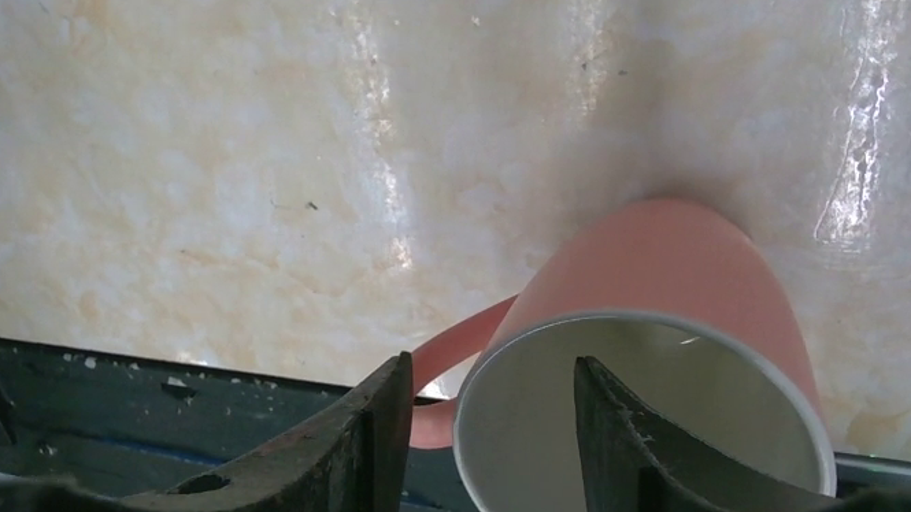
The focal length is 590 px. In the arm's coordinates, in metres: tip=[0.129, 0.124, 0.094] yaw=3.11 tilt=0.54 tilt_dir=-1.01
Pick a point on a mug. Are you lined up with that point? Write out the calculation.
Mug: at (667, 278)
Where the gripper would land: (493, 363)
Gap right in the image ≈ 0.040 m
Gap up in the image ≈ 0.029 m
Image right, in the arm's axes = (cos(yaw), sin(yaw)) = (cos(3.11), sin(3.11)) = (-1.000, 0.032)
Image up, in the arm's axes = (-sin(yaw), cos(yaw)) = (-0.032, -1.000)
Move = gap right × image right + gap up × image up = 0.040 × (-1.000, 0.032) + 0.029 × (-0.032, -1.000) = (-0.041, -0.028) m
Goal = tip + move = (0.129, 0.124) + (-0.041, -0.028) = (0.088, 0.096) m
Length of the move = √((-0.041)² + (-0.028)²) = 0.050 m
Lined up (within 0.02 m)? 0.050 ≥ 0.02, so no
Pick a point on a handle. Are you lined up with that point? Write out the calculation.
Handle: at (455, 353)
Where the gripper would land: (493, 363)
Gap right in the image ≈ -0.019 m
Gap up in the image ≈ -0.013 m
Image right, in the arm's axes = (cos(yaw), sin(yaw)) = (cos(3.11), sin(3.11)) = (-1.000, 0.032)
Image up, in the arm's axes = (-sin(yaw), cos(yaw)) = (-0.032, -1.000)
Move = gap right × image right + gap up × image up = -0.019 × (-1.000, 0.032) + (-0.013) × (-0.032, -1.000) = (0.019, 0.012) m
Goal = tip + move = (0.129, 0.124) + (0.019, 0.012) = (0.148, 0.136) m
Length of the move = √(0.019² + 0.012²) = 0.022 m
Lined up (within 0.02 m)? 0.022 ≥ 0.02, so no
